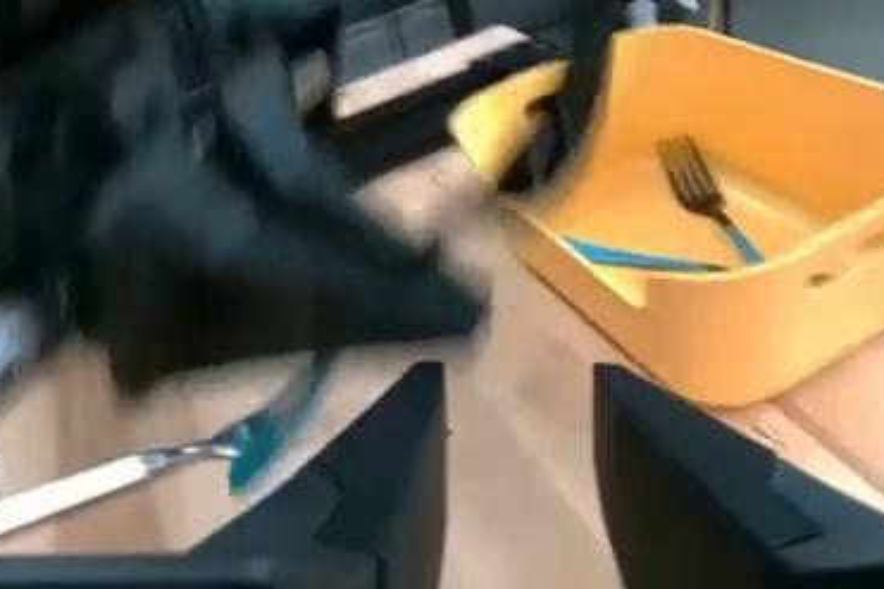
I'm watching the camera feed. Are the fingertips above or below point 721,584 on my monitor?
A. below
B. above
B
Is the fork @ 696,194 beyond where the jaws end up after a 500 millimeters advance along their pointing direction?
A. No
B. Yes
A
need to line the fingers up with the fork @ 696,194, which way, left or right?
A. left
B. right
B
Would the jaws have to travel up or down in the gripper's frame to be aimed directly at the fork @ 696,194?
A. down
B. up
A
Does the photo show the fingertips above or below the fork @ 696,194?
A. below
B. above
A
